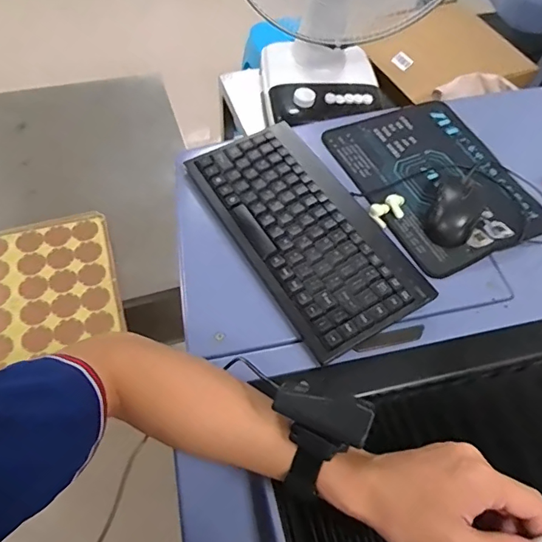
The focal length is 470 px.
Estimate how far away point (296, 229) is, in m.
0.513
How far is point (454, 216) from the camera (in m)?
0.539
